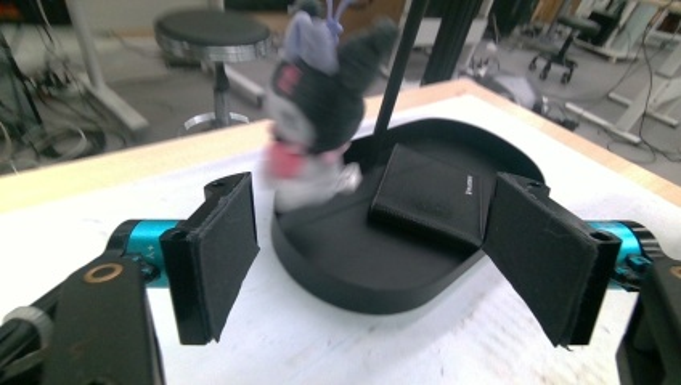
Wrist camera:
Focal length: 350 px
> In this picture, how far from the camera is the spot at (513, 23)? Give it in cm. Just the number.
375.0
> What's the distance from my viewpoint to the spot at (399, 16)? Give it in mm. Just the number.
2553
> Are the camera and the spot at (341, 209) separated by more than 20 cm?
yes
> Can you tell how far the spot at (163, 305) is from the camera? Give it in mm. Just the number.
213
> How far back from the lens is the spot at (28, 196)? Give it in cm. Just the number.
26.3
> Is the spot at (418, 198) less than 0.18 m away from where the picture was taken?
no
